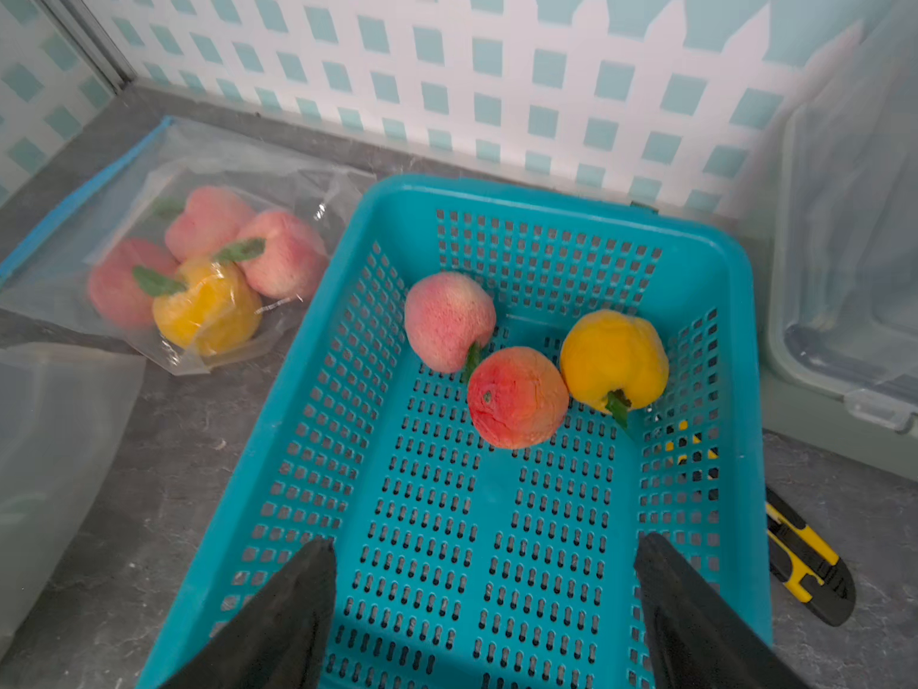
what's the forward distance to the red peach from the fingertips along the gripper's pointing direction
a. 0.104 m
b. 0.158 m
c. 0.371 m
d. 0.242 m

b.

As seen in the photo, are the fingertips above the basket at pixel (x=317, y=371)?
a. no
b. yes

a.

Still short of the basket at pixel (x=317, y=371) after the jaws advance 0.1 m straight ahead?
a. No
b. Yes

b.

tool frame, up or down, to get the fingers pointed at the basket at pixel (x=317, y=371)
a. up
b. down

b.

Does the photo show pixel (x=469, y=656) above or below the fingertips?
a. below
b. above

a.

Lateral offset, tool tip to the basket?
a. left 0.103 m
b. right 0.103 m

a.

